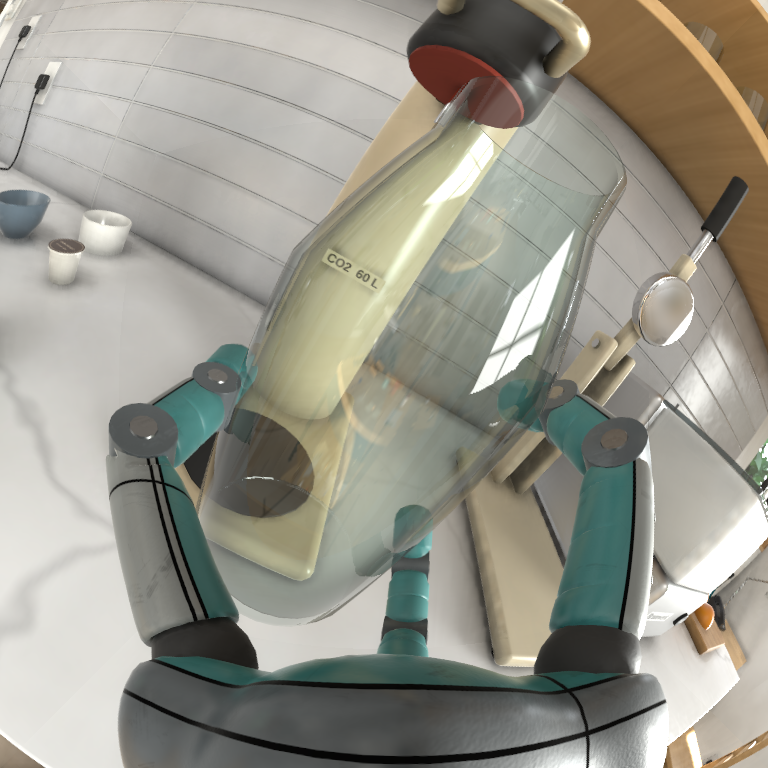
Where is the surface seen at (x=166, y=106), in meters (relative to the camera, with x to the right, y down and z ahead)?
(-0.379, -0.484, 0.357)

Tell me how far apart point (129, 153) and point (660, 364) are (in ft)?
3.622

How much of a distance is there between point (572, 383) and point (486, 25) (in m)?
0.157

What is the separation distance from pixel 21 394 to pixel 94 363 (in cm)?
7.9

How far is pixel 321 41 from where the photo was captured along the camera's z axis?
32.3 centimetres

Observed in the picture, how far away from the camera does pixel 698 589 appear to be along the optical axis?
24.0 centimetres

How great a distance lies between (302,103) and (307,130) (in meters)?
0.050

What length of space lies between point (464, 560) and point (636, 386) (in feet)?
1.157

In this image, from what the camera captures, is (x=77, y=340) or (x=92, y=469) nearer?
(x=92, y=469)

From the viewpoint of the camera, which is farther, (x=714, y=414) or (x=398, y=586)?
(x=714, y=414)

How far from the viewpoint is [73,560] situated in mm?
109

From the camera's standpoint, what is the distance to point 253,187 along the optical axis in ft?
1.422

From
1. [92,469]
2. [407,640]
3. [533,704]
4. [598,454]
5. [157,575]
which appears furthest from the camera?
[92,469]

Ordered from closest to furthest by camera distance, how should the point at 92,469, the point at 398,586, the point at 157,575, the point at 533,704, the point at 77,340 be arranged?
the point at 533,704 < the point at 157,575 < the point at 398,586 < the point at 92,469 < the point at 77,340

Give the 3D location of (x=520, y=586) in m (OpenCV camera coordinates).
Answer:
(0.130, 0.193, 0.263)

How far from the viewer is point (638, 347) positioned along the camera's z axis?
1.684ft

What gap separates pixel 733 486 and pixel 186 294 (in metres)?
0.708

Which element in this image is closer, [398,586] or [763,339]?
[398,586]

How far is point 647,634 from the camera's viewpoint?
27.6 centimetres

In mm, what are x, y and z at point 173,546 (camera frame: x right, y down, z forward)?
(-37, 28, 46)

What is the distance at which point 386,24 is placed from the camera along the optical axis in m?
0.307

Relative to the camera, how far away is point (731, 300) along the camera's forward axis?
0.445m

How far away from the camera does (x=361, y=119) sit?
387mm
